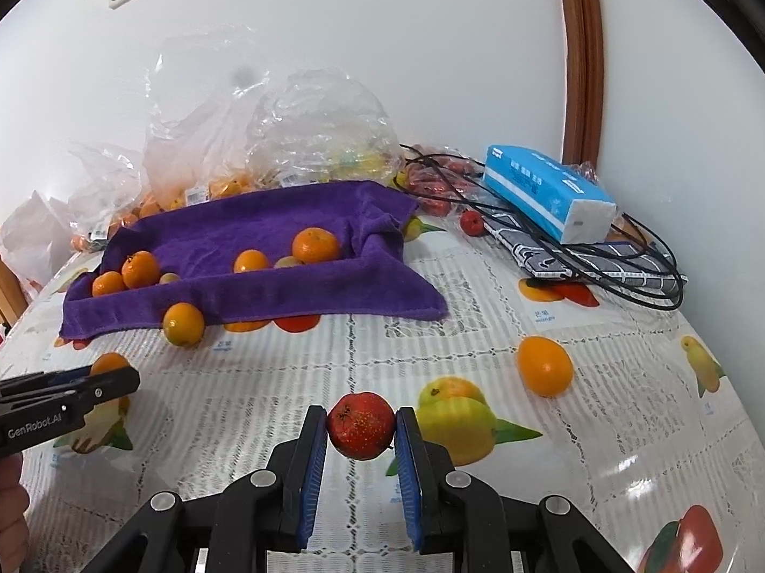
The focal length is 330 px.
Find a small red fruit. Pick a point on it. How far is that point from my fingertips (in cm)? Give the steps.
Where the fingertips would meet: pixel (363, 424), depth ≈ 12.9 cm
Small red fruit: pixel (361, 421), depth ≈ 10.6 cm
Forward = object depth − fingertip depth = 10.6 − 12.9 = -2.3 cm
Right of the fingertips ≈ -0.1 cm
Down from the fingertips ≈ -0.7 cm
Total distance = √(forward² + right² + down²) = √((-2.3)² + (-0.1)² + (-0.7)²) = 2.4 cm
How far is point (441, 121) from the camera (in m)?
0.473
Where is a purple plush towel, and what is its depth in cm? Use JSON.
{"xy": [197, 242], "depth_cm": 36.9}
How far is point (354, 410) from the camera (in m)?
0.109
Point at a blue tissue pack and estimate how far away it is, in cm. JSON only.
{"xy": [573, 210], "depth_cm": 25.6}
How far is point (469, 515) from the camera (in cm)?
6.3
